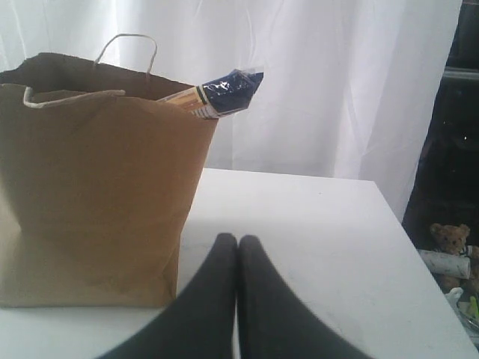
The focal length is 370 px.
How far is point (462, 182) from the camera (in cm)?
215.3
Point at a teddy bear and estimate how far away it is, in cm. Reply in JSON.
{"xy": [452, 240], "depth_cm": 146.9}
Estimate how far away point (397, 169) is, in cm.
83.9
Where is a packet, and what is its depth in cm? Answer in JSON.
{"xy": [221, 90], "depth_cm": 41.4}
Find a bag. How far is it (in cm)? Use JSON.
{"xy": [98, 187], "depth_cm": 35.5}
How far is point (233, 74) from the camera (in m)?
0.421
